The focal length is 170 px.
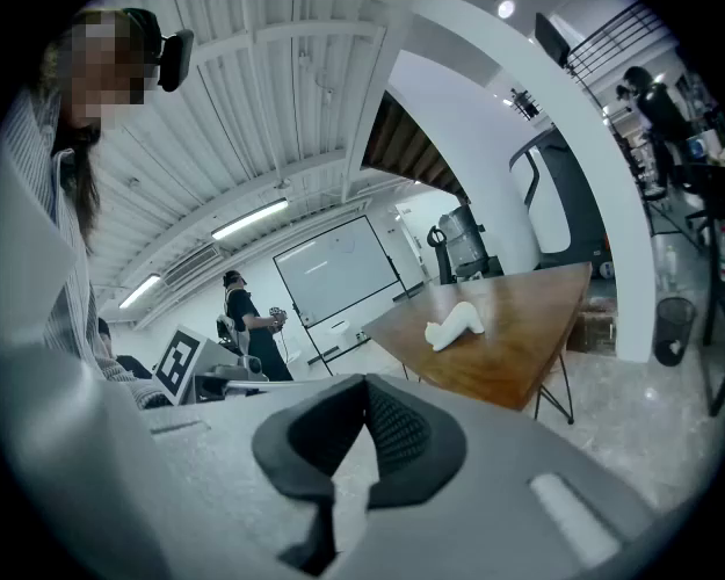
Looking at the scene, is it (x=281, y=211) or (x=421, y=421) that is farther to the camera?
(x=281, y=211)

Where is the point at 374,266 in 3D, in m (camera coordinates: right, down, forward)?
(0.140, -0.289, 2.102)

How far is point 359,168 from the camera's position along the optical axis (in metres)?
2.485

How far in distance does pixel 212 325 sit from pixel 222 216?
2.314 m

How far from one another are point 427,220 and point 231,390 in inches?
178.65

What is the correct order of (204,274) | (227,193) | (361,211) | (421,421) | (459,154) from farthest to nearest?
1. (361,211)
2. (204,274)
3. (227,193)
4. (459,154)
5. (421,421)

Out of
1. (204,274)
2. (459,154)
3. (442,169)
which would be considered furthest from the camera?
(204,274)

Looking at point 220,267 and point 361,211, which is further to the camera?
point 361,211

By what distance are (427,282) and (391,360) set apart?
232.8cm

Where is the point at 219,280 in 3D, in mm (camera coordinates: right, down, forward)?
(-3022, -204, 3129)

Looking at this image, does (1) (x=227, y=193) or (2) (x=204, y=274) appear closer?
(1) (x=227, y=193)

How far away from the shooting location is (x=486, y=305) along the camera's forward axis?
1.703ft

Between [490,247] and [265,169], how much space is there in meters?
3.148

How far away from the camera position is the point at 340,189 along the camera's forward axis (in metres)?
3.144

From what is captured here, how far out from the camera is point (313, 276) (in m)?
1.965

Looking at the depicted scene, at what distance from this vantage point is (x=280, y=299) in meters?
3.367

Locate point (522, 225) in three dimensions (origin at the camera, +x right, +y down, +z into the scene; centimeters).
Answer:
(145.8, -58.8, 120.3)

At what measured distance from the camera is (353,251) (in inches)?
81.11

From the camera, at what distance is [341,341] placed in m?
3.148

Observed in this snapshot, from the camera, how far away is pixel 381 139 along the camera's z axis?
2.021 m

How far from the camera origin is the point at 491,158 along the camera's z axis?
1171 millimetres

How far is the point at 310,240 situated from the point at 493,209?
1871 millimetres

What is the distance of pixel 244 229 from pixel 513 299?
382.2cm
